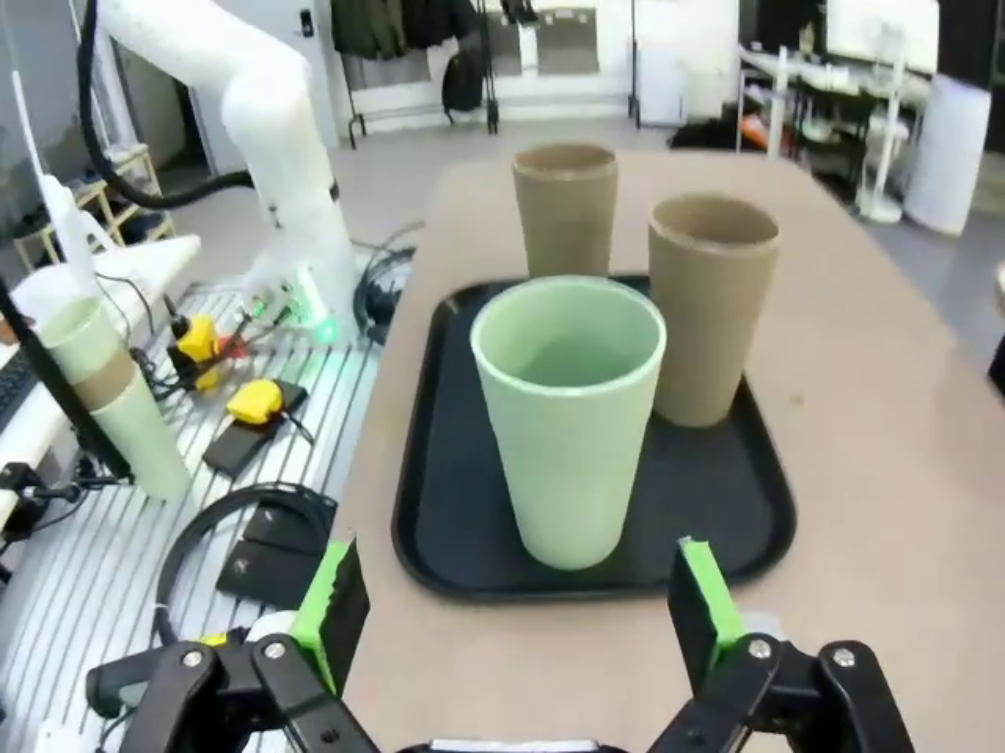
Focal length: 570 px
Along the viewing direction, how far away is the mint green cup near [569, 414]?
0.229 meters.
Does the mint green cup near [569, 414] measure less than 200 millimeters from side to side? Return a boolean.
True
